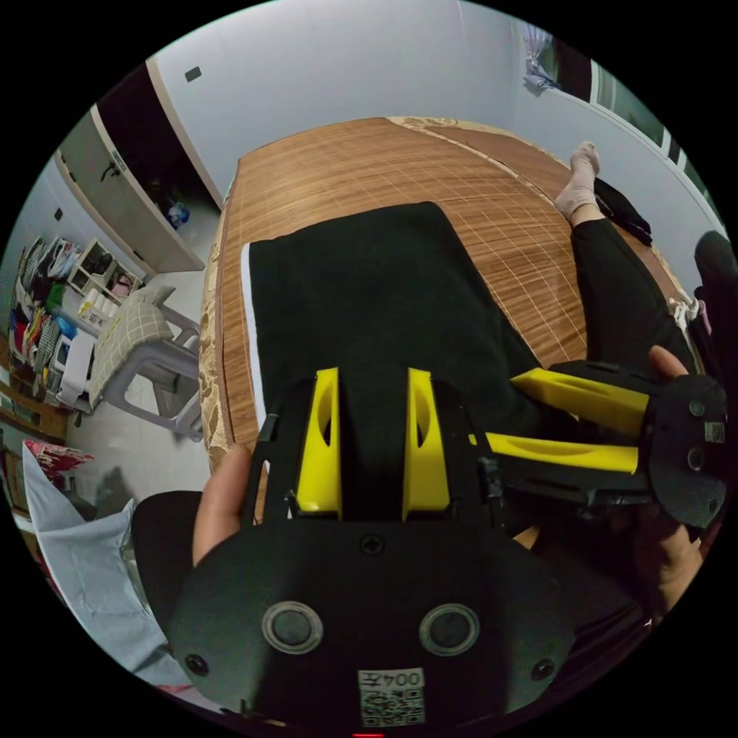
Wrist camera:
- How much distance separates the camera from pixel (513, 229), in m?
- about 0.349 metres
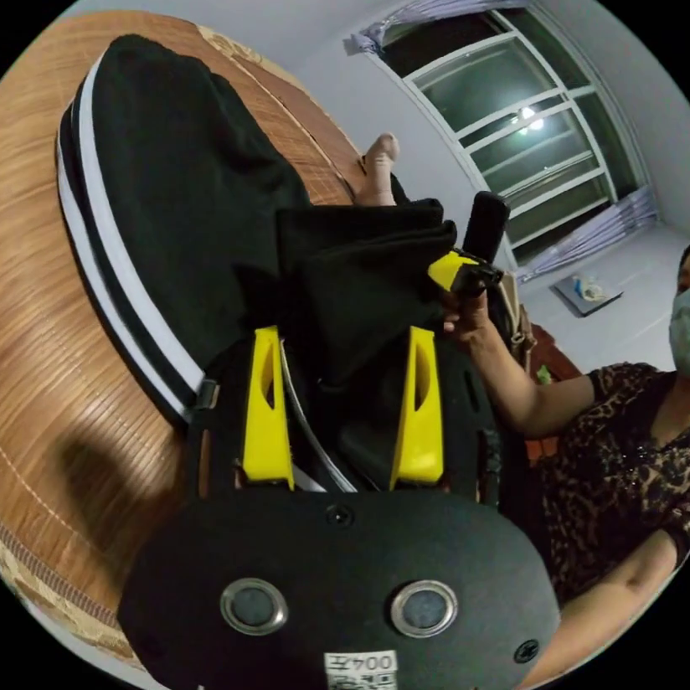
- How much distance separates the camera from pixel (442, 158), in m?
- about 1.712 metres
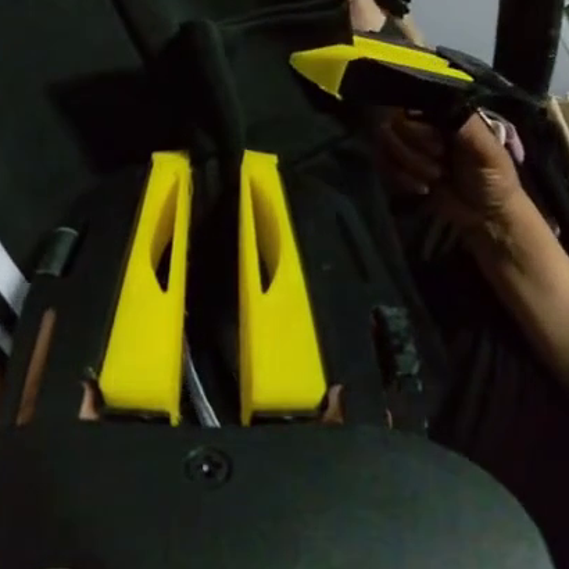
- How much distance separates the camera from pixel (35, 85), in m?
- about 0.168 metres
